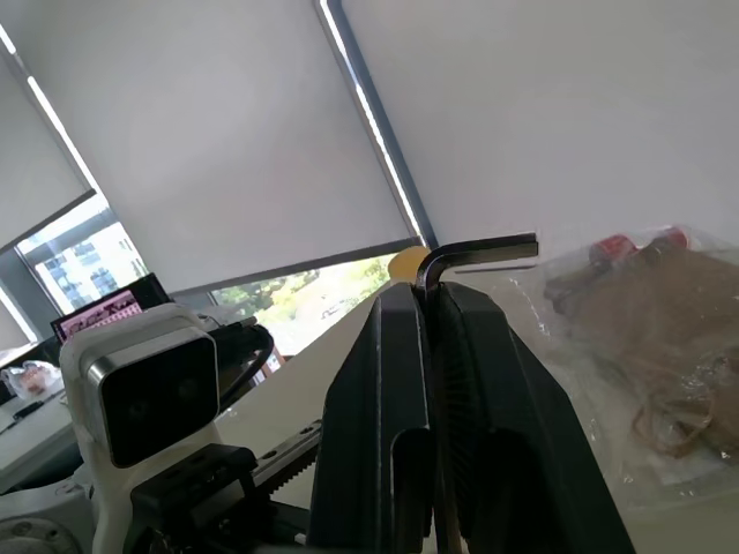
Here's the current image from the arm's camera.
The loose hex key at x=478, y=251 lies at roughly 9.9 cm from the camera.
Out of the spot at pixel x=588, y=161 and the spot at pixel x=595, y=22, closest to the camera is the spot at pixel x=595, y=22.
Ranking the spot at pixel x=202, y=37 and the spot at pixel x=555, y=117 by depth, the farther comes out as the spot at pixel x=202, y=37.
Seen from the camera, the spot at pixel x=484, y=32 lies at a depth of 68.2 cm.
